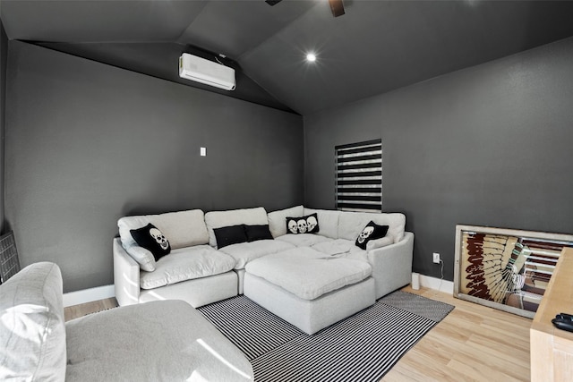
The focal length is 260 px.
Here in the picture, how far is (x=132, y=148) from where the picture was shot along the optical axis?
10.4 feet

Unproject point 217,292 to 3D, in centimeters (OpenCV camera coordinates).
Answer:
(-75, 109, 284)

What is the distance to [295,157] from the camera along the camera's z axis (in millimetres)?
4883

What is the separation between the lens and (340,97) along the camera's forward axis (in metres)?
4.11

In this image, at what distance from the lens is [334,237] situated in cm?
397

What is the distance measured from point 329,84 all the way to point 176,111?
2.22 meters

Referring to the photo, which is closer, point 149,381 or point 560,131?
point 149,381

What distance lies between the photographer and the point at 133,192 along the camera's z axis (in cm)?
319

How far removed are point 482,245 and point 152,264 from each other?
3.42 metres

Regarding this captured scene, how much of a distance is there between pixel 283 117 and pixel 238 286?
2990 mm

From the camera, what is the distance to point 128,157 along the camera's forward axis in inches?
124

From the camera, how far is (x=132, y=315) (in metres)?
1.52

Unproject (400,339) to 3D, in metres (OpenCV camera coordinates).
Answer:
(0.94, 1.22, 2.17)

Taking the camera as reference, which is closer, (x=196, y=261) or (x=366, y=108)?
(x=196, y=261)

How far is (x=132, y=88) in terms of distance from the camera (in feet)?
10.4

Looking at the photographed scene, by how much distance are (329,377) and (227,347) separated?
0.87 meters

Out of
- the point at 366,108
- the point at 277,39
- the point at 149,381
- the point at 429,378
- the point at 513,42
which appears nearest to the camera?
the point at 149,381

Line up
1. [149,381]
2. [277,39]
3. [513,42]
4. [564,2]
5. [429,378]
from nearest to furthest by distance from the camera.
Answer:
1. [149,381]
2. [429,378]
3. [564,2]
4. [513,42]
5. [277,39]

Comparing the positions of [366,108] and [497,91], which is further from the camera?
[366,108]

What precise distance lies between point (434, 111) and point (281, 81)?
224 cm

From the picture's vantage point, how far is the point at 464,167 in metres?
3.02

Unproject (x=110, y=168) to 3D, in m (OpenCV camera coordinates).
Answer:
(-2.02, -0.26, 3.03)

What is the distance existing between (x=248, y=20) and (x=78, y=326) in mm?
3183
